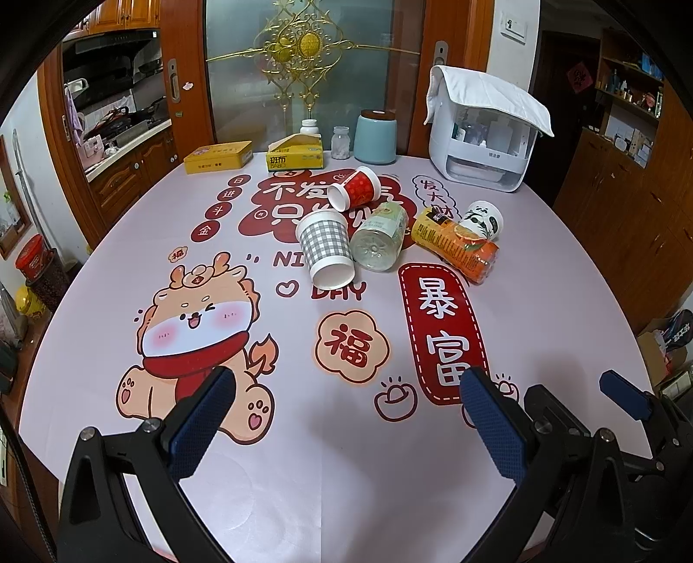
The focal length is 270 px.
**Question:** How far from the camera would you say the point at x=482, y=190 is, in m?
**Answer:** The camera is 0.584 m from the point at x=482, y=190.

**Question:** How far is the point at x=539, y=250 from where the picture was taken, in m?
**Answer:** 0.437 m.

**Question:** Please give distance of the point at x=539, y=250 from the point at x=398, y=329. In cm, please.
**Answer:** That's roughly 38.4 cm.

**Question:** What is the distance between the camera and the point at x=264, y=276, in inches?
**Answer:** Roughly 13.9 in.

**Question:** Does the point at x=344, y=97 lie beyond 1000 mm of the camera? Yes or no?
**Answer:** No.

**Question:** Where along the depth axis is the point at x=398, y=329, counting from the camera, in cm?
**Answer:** Estimated at 30.6 cm.

